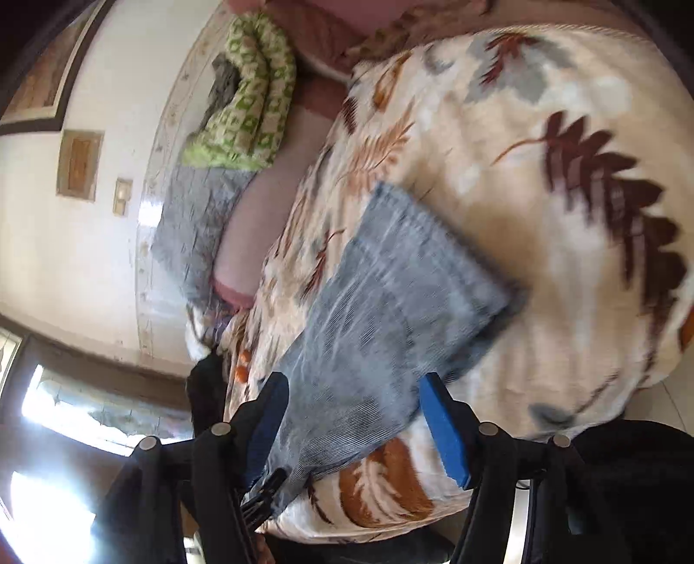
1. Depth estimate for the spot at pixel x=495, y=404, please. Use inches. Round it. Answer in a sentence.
The spot at pixel x=495, y=404 has a depth from the camera of 5 in.
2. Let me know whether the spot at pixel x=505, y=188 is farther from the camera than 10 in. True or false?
False
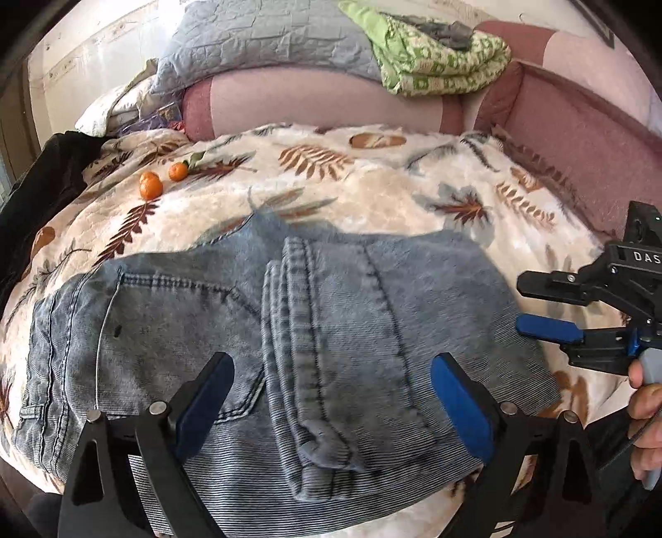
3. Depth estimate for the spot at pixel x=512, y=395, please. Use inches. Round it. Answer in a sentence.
The spot at pixel x=512, y=395 has a depth from the camera of 5 in.
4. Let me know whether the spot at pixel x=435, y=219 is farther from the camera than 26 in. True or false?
False
